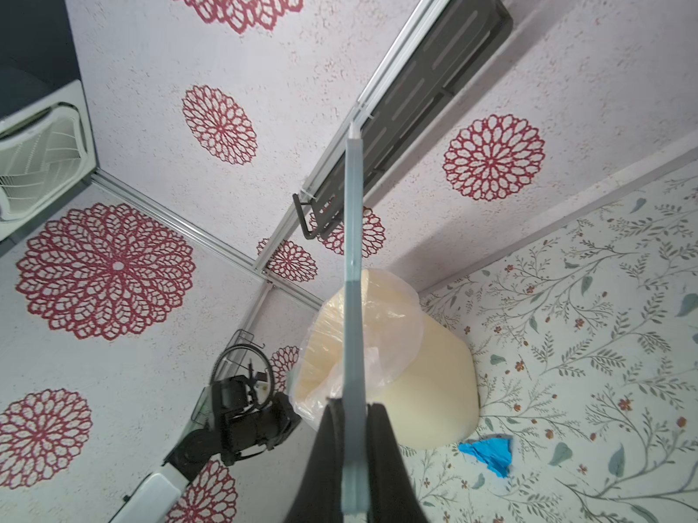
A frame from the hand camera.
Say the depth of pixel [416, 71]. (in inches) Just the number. 16.3
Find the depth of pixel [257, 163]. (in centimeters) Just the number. 68.7
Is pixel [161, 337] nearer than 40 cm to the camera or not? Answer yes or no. no
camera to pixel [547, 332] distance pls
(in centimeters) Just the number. 46.0
